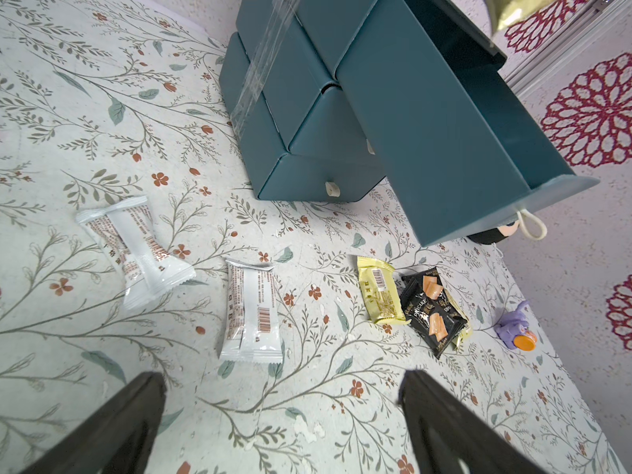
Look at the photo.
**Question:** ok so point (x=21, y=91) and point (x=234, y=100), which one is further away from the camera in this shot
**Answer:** point (x=234, y=100)

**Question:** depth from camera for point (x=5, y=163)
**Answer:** around 18.0 centimetres

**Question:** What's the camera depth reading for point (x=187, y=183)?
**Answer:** around 26.5 centimetres

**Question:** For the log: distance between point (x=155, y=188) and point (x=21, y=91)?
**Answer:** around 14.0 centimetres

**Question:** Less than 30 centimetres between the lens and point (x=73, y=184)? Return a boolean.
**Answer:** true

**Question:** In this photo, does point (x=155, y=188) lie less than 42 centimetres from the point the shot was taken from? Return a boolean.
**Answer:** true

